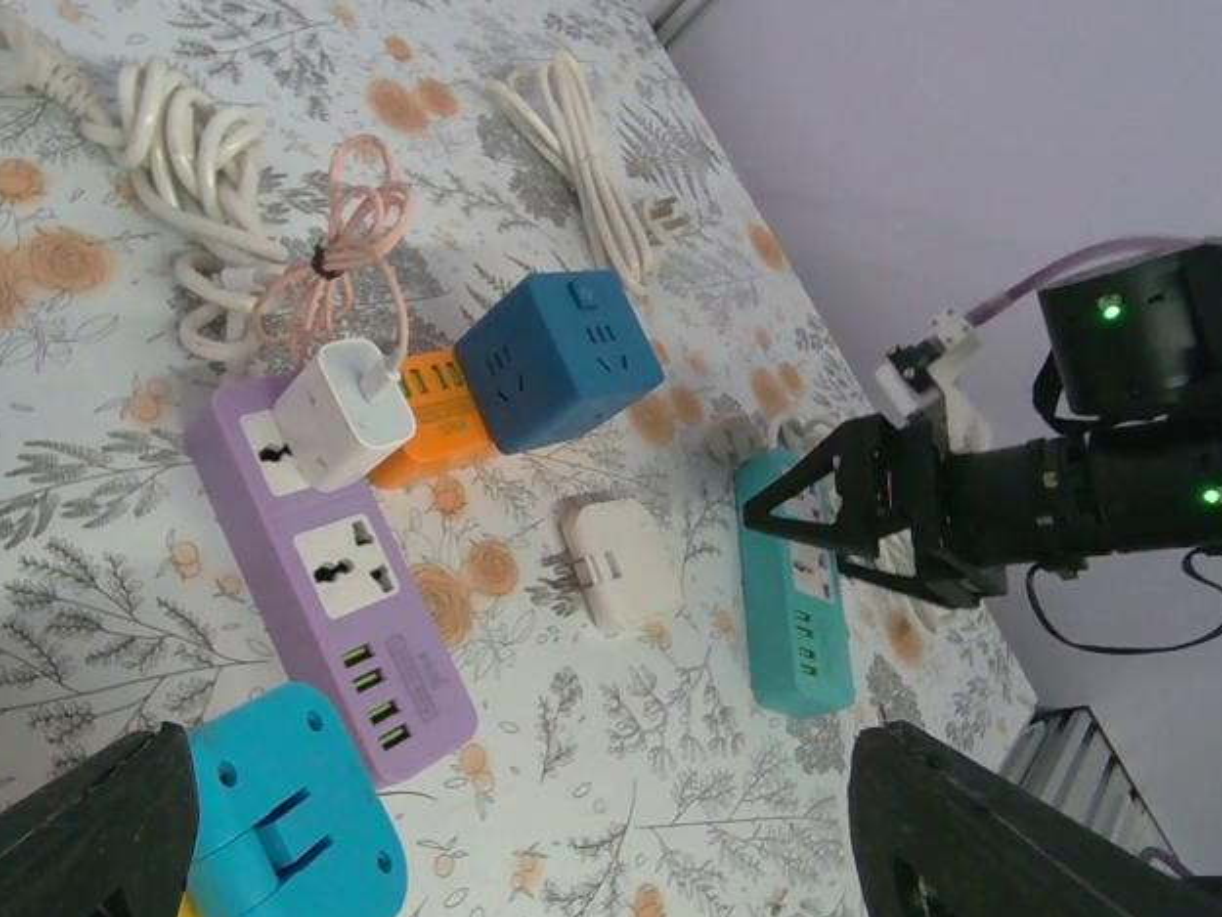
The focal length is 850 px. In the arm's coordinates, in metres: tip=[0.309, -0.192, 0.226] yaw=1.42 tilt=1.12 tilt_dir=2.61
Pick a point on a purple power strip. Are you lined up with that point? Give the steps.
Purple power strip: at (364, 654)
Spot straight below the gripper: (78, 904)
Error right in the image: about 0.071 m
Error up in the image: about 0.084 m
Image right, in the arm's axes = (cos(yaw), sin(yaw)) = (cos(1.42), sin(1.42)) = (0.150, 0.989)
Image up, in the arm's axes = (-sin(yaw), cos(yaw)) = (-0.989, 0.150)
Move = error right * image right + error up * image up = 0.071 * (0.150, 0.989) + 0.084 * (-0.989, 0.150) = (-0.072, 0.083) m
Goal = tip + move = (0.309, -0.192) + (-0.072, 0.083) = (0.237, -0.109) m
Length of the move = sqrt((-0.072)^2 + 0.083^2) = 0.110 m
Lined up (within 0.02 m)? 0.110 >= 0.02, so no
